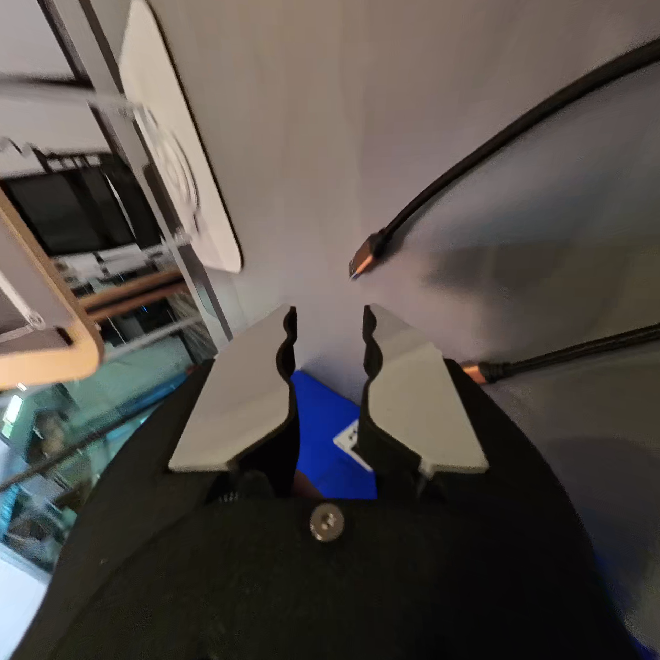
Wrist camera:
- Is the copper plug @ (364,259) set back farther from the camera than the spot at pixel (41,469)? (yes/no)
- No.
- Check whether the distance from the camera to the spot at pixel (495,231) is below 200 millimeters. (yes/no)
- Yes.
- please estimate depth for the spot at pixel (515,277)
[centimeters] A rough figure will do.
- Roughly 11 centimeters.
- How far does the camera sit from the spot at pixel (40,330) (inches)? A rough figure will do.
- The depth is 10 inches.
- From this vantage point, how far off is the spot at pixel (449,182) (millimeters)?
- It's roughly 106 millimeters from the lens.
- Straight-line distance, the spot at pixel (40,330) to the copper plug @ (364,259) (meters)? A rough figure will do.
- Roughly 0.31 meters.
